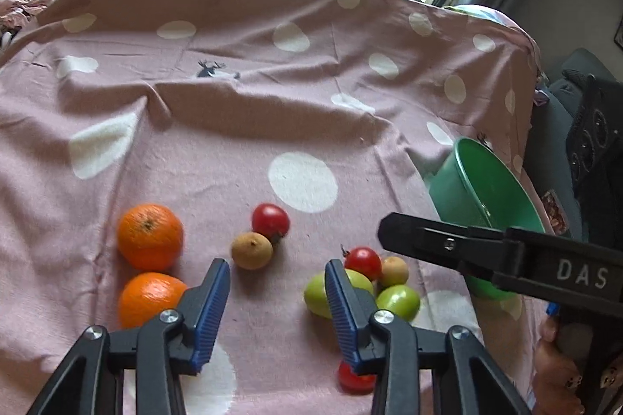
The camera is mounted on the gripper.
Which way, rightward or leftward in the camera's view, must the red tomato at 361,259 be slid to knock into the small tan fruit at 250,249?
Leftward.

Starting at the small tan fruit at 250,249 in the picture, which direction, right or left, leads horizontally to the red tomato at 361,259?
Right.

